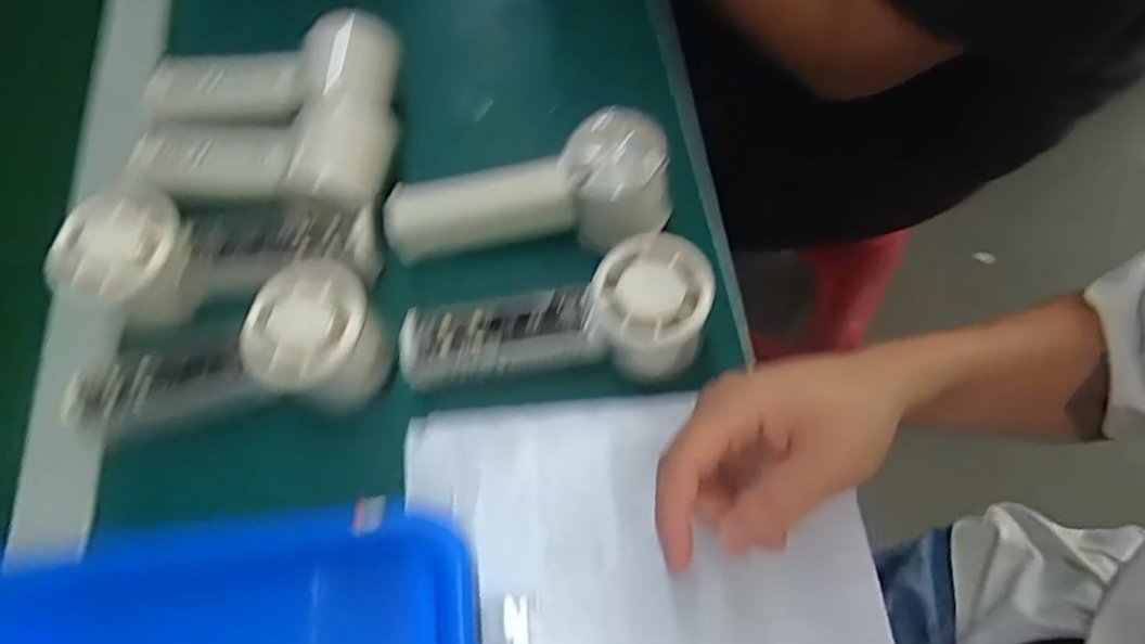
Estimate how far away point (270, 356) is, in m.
0.33
